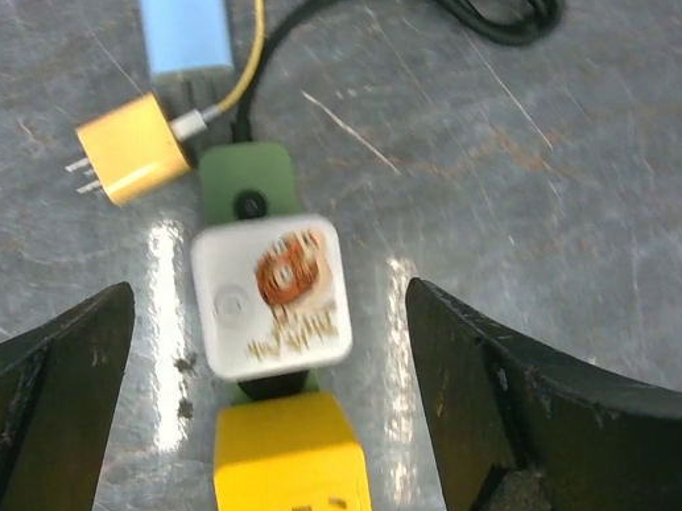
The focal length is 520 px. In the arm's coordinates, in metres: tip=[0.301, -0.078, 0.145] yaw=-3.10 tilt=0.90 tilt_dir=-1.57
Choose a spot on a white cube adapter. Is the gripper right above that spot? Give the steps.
White cube adapter: at (271, 296)
Spot straight below the gripper: (264, 284)
Gap right in the picture ≈ 0.003 m
Gap up in the picture ≈ -0.004 m
Picture right, in the arm's axes = (cos(yaw), sin(yaw)) = (cos(-3.10), sin(-3.10)) = (-0.999, -0.042)
Picture up, in the arm's axes = (-sin(yaw), cos(yaw)) = (0.042, -0.999)
Move = gap right * picture right + gap up * picture up = 0.003 * (-0.999, -0.042) + (-0.004) * (0.042, -0.999) = (-0.003, 0.004) m
New position = tip + move = (0.301, -0.078) + (-0.003, 0.004) = (0.298, -0.074) m
Distance to move = sqrt((-0.003)^2 + 0.004^2) = 0.005 m
Lined up (within 0.02 m)? 0.005 < 0.02, so yes
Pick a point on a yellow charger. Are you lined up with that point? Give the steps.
Yellow charger: at (129, 151)
Spot straight below the gripper: (264, 284)
Gap right in the picture ≈ -0.064 m
Gap up in the picture ≈ 0.061 m
Picture right, in the arm's axes = (cos(yaw), sin(yaw)) = (cos(-3.10), sin(-3.10)) = (-0.999, -0.042)
Picture up, in the arm's axes = (-sin(yaw), cos(yaw)) = (0.042, -0.999)
Move = gap right * picture right + gap up * picture up = -0.064 * (-0.999, -0.042) + 0.061 * (0.042, -0.999) = (0.066, -0.058) m
New position = tip + move = (0.301, -0.078) + (0.066, -0.058) = (0.367, -0.136) m
Distance to move = sqrt(0.066^2 + (-0.058)^2) = 0.088 m
Lined up (within 0.02 m)? 0.088 >= 0.02, so no
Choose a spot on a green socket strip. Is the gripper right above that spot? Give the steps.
Green socket strip: at (248, 177)
Spot straight below the gripper: (264, 284)
Gap right in the picture ≈ -0.006 m
Gap up in the picture ≈ 0.047 m
Picture right, in the arm's axes = (cos(yaw), sin(yaw)) = (cos(-3.10), sin(-3.10)) = (-0.999, -0.042)
Picture up, in the arm's axes = (-sin(yaw), cos(yaw)) = (0.042, -0.999)
Move = gap right * picture right + gap up * picture up = -0.006 * (-0.999, -0.042) + 0.047 * (0.042, -0.999) = (0.008, -0.047) m
New position = tip + move = (0.301, -0.078) + (0.008, -0.047) = (0.309, -0.125) m
Distance to move = sqrt(0.008^2 + (-0.047)^2) = 0.048 m
Lined up (within 0.02 m)? 0.048 >= 0.02, so no
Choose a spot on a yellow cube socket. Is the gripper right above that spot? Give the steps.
Yellow cube socket: at (294, 474)
Spot straight below the gripper: (264, 284)
Gap right in the picture ≈ 0.012 m
Gap up in the picture ≈ -0.073 m
Picture right, in the arm's axes = (cos(yaw), sin(yaw)) = (cos(-3.10), sin(-3.10)) = (-0.999, -0.042)
Picture up, in the arm's axes = (-sin(yaw), cos(yaw)) = (0.042, -0.999)
Move = gap right * picture right + gap up * picture up = 0.012 * (-0.999, -0.042) + (-0.073) * (0.042, -0.999) = (-0.015, 0.072) m
New position = tip + move = (0.301, -0.078) + (-0.015, 0.072) = (0.286, -0.006) m
Distance to move = sqrt((-0.015)^2 + 0.072^2) = 0.074 m
Lined up (within 0.02 m)? 0.074 >= 0.02, so no
